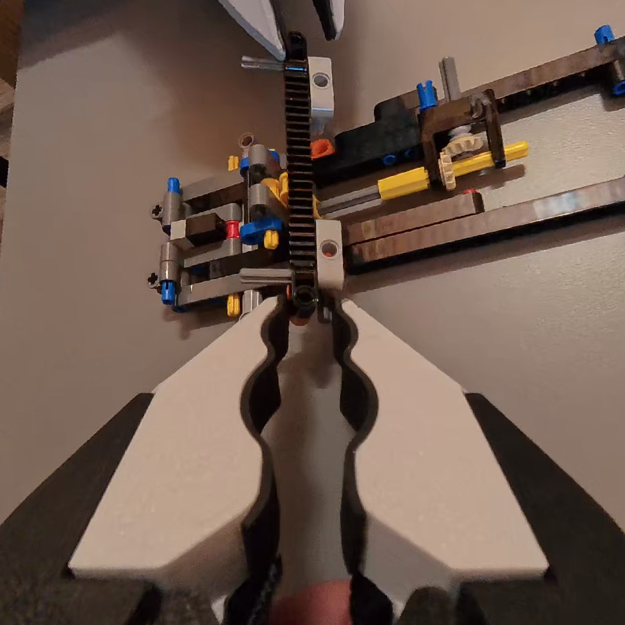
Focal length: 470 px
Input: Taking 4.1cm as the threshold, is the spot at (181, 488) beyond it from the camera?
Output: yes
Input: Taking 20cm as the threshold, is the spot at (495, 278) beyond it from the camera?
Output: no
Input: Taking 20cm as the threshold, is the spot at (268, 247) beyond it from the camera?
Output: no
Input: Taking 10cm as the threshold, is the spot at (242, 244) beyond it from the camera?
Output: yes
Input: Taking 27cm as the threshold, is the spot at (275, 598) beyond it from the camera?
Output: no
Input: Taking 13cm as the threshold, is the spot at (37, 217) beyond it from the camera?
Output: yes
